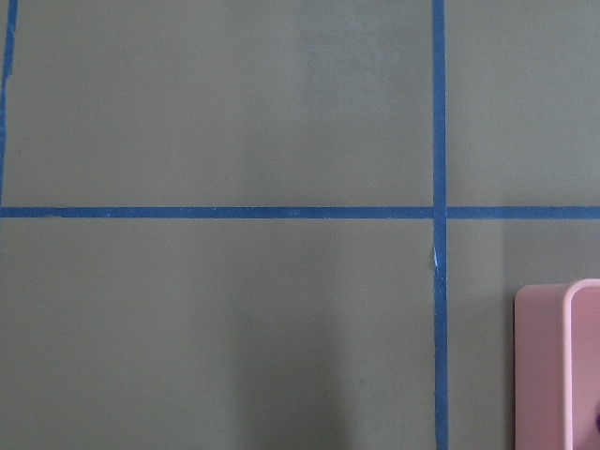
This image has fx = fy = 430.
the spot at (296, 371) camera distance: 0.362 m
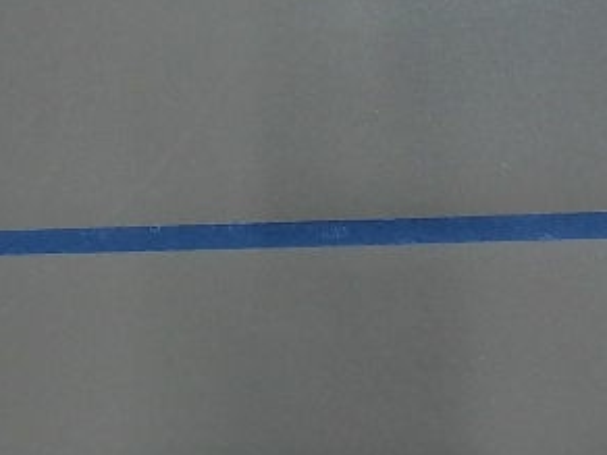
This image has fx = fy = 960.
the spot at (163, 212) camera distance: 0.389 m
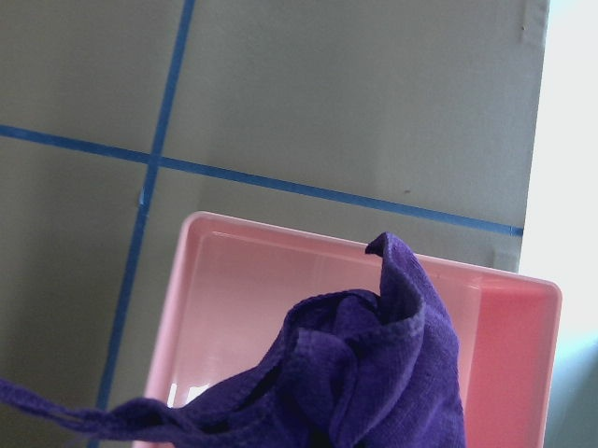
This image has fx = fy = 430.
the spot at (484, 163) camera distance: 0.482 m
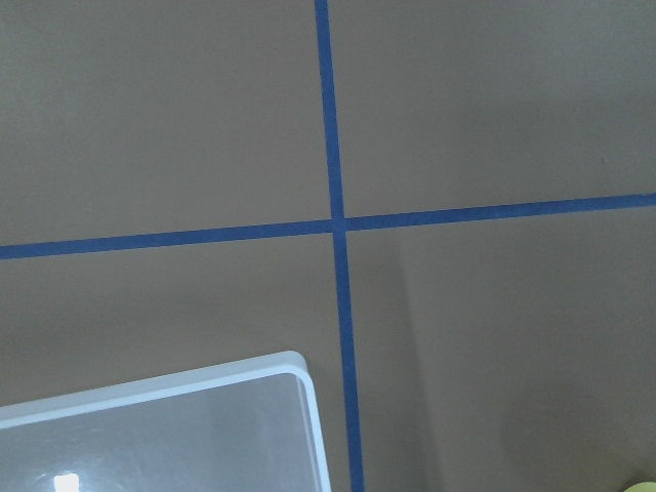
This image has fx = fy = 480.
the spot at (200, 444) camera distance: 0.329 m
